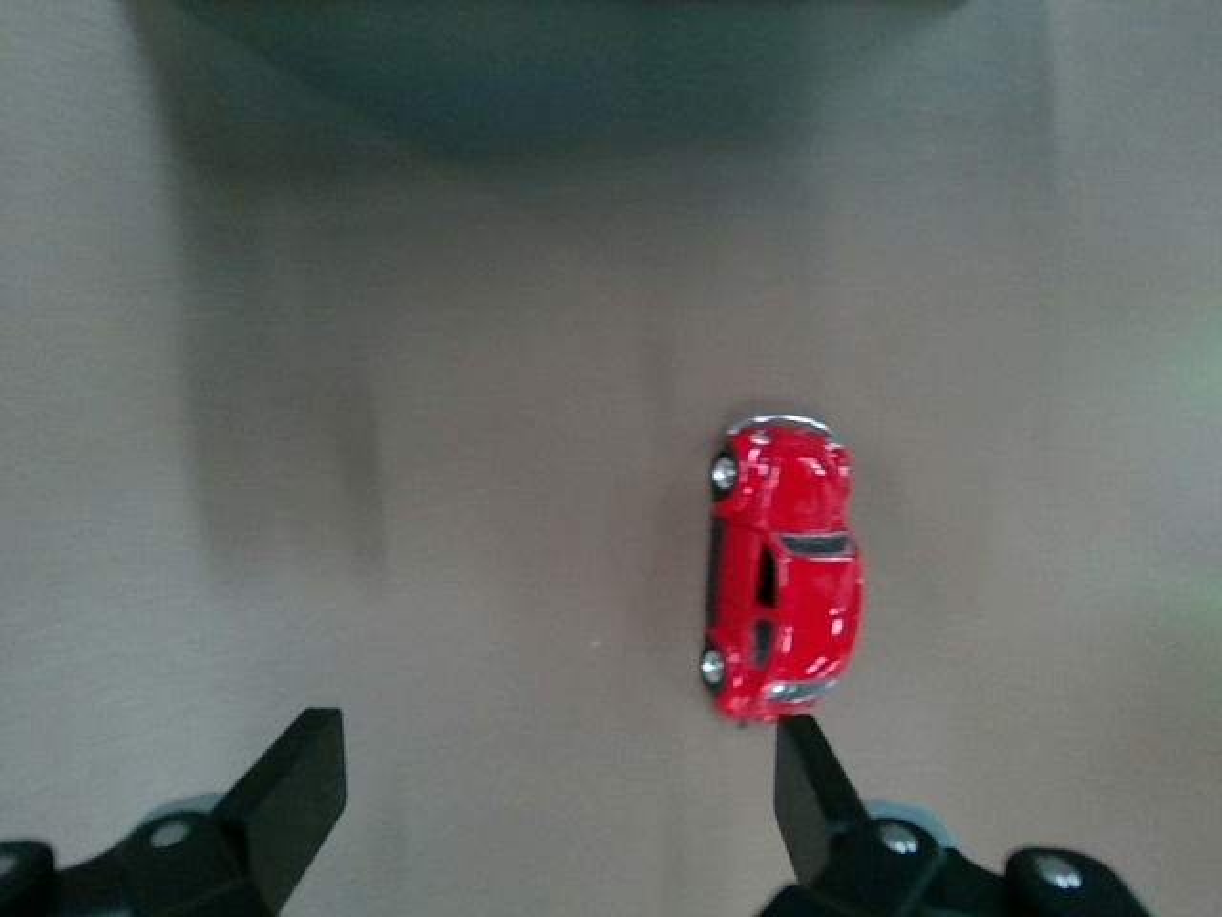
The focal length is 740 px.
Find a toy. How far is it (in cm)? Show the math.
Location: (783, 612)
Edges: (775, 719), (792, 414)
Size in the image = √((792 − 775)² + (719 − 414)²) = 305 px
Actual size ≈ 9.6 cm
Distance from the camera = focal length × actual size ÷ size in the image = 740 × 9.6 ÷ 305 = 23.3 cm
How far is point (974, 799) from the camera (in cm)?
27.5
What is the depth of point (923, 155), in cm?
24.3
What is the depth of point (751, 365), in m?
0.232
